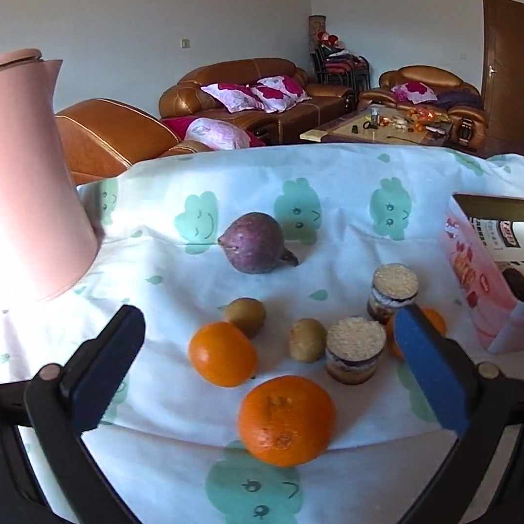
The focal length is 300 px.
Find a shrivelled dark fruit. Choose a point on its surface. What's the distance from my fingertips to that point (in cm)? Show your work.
Where the fingertips would meet: at (267, 299), depth ≈ 13.1 cm
Shrivelled dark fruit: at (253, 241), depth ≈ 21.7 cm
Forward = object depth - fingertip depth = 21.7 - 13.1 = 8.6 cm
Right of the fingertips ≈ -1.0 cm
Down from the fingertips ≈ -2.0 cm
Total distance = √(forward² + right² + down²) = √(8.6² + (-1.0)² + (-2.0)²) = 8.9 cm
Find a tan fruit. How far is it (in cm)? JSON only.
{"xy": [246, 314], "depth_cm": 18.2}
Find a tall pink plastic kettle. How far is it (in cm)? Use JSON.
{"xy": [11, 186], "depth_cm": 17.0}
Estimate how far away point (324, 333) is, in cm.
16.5
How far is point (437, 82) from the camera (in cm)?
305.6
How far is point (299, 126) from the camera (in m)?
2.445
